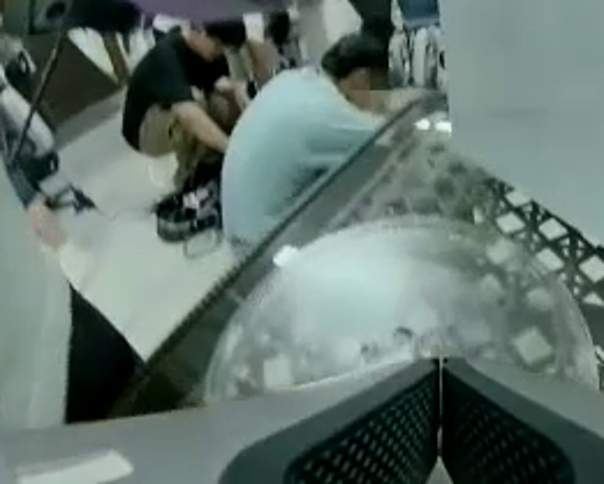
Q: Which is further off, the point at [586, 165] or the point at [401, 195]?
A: the point at [401, 195]
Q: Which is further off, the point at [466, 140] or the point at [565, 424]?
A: the point at [466, 140]
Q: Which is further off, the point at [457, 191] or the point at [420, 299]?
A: the point at [457, 191]
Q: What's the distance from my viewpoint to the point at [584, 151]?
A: around 17.5 centimetres
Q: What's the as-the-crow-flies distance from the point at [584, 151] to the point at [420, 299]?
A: around 16.8 centimetres
